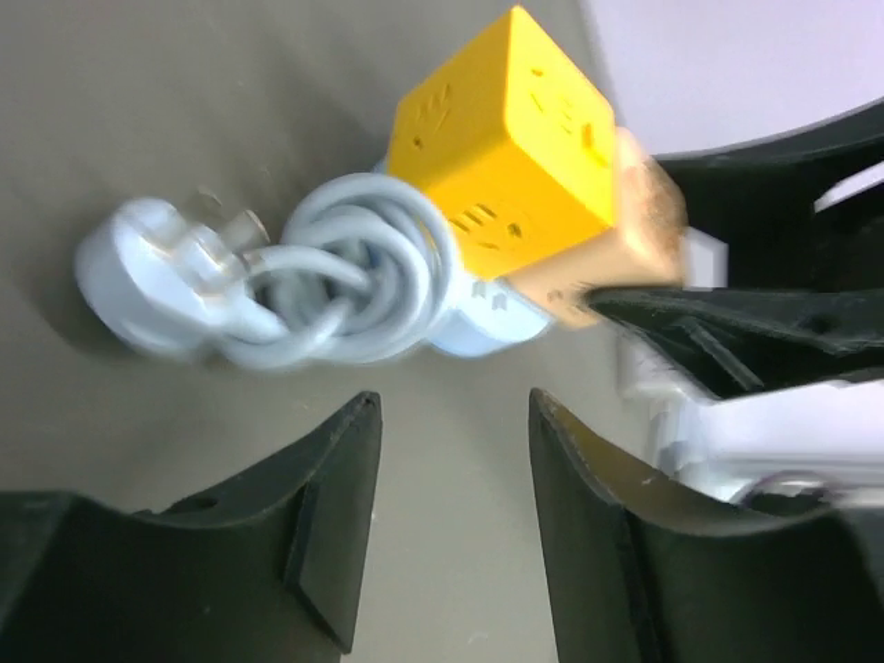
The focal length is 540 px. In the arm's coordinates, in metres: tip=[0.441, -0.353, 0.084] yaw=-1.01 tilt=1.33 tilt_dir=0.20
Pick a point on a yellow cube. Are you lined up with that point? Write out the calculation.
Yellow cube: at (504, 137)
Where the gripper would land if it went straight down: (298, 417)
Gap right in the picture ~ -0.005 m, ignoring height (the point only appears right of the landing spot because of the viewpoint)
Gap up in the picture ~ 0.073 m
Picture right, in the arm's axes = (cos(yaw), sin(yaw)) = (cos(-1.01), sin(-1.01)) = (0.532, -0.847)
Picture up, in the arm's axes = (-sin(yaw), cos(yaw)) = (0.847, 0.532)
Move = gap right * picture right + gap up * picture up = -0.005 * (0.532, -0.847) + 0.073 * (0.847, 0.532) = (0.059, 0.043) m
Target = tip + move = (0.441, -0.353) + (0.059, 0.043) = (0.500, -0.310) m
Distance to move = sqrt(0.059**2 + 0.043**2) = 0.073 m
Lined up (within 0.02 m)? 0.073 >= 0.02, so no
